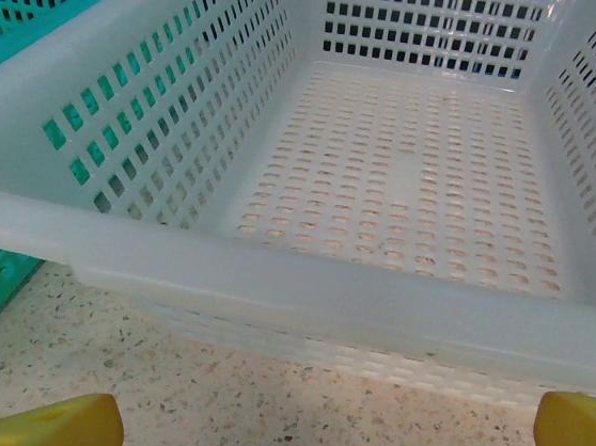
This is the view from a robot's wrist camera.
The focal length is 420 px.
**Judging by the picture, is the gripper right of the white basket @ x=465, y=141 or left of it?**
left

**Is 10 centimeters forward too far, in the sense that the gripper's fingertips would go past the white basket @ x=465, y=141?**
nope

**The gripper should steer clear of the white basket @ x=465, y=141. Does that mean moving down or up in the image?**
down

